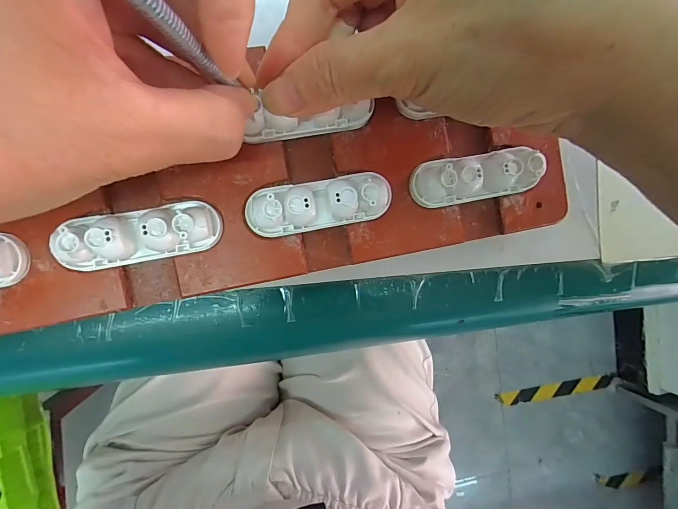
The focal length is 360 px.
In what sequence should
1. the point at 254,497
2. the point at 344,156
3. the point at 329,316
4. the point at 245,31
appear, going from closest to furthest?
1. the point at 245,31
2. the point at 344,156
3. the point at 329,316
4. the point at 254,497

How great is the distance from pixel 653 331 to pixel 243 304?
1267mm

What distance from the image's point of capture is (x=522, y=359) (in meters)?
1.098

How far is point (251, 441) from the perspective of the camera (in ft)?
1.007

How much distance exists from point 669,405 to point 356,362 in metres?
1.187

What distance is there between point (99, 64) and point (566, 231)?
0.214 meters

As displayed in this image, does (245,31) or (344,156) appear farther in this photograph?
(344,156)

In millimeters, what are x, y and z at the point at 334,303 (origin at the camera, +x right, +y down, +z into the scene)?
(-2, 25, 181)

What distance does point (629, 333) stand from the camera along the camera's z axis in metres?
1.096

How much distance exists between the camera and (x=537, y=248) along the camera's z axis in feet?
0.633

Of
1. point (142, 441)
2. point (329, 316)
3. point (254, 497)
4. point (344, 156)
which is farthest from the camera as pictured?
point (142, 441)

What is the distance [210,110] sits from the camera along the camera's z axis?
4.09 inches

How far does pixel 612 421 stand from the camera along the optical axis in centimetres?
114.8

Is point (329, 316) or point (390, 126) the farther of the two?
point (329, 316)

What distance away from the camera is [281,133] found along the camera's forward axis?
0.501ft

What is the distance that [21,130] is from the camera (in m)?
0.072

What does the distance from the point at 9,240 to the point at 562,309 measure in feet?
0.858

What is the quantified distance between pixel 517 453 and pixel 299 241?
1293 mm

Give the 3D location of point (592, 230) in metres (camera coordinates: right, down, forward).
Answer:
(0.140, -0.013, 0.198)

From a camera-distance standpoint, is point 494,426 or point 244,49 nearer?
point 244,49

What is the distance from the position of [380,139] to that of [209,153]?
81 millimetres

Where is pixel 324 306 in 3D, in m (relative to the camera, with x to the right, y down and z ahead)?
(-0.007, 0.026, 0.181)

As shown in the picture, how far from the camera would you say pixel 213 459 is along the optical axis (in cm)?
29.8
